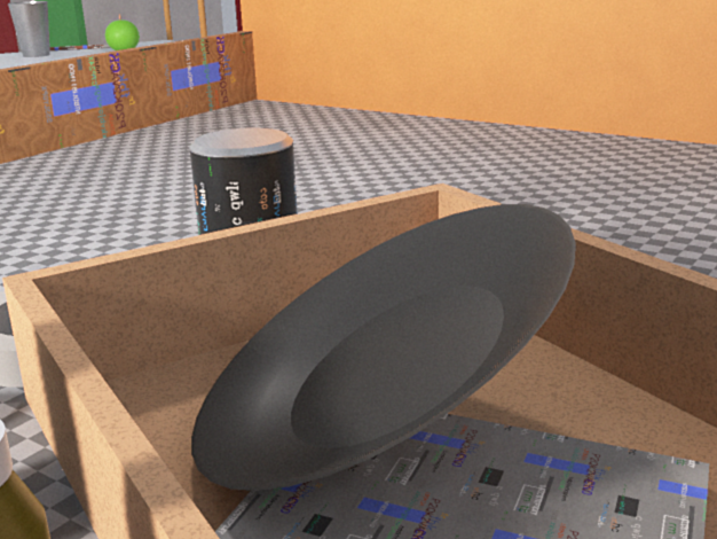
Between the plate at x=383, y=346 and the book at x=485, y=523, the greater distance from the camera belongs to the plate.
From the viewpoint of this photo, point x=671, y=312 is 17.3 inches away.
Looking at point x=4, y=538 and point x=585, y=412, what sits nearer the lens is point x=4, y=538.
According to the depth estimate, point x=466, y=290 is 17.2 inches from the camera.
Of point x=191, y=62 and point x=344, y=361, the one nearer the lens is point x=344, y=361.
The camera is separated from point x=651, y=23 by 38.9 inches.
